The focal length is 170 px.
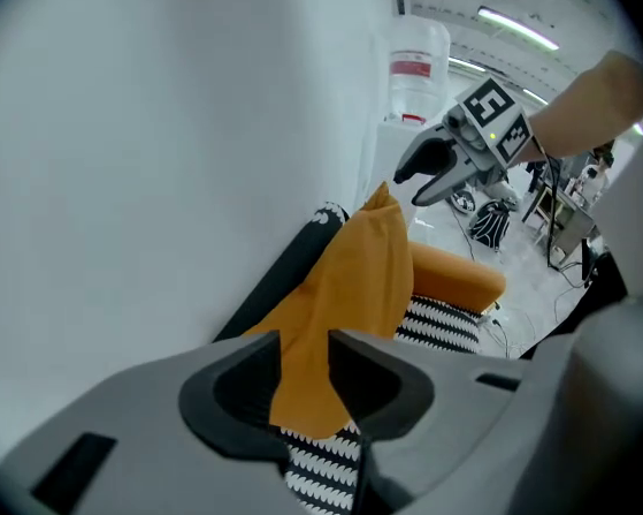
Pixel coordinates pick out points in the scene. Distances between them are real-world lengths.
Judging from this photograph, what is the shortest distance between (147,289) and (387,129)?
94.3cm

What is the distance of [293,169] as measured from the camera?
0.310 metres

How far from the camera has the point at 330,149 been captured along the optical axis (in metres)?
0.442

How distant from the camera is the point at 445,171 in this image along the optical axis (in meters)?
0.195

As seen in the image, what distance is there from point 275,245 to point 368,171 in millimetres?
776

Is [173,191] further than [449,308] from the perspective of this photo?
No

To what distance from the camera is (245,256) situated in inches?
10.34

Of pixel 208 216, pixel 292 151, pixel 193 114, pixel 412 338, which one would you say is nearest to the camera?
pixel 193 114

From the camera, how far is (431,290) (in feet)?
1.920

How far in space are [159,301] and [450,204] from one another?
2486mm

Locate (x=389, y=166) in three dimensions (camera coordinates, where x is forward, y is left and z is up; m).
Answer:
(0.765, -0.339, 0.439)

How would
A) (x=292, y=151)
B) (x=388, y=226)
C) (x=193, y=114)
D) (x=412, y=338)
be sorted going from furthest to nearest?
(x=412, y=338) > (x=388, y=226) > (x=292, y=151) > (x=193, y=114)

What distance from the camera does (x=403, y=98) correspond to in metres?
0.563

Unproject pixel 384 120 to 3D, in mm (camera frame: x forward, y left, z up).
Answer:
(664, -311, 636)

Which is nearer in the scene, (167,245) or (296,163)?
(167,245)

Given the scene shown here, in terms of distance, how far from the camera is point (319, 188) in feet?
1.495

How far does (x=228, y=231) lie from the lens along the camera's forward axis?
0.692 ft

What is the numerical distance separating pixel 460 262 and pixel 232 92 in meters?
0.740

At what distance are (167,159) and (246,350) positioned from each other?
0.554ft

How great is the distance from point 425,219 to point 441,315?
1.307 m

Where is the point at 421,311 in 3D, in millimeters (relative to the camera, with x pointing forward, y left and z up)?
(568, -356, -193)

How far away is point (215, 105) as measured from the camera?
122mm

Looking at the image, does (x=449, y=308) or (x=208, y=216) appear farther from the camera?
(x=449, y=308)
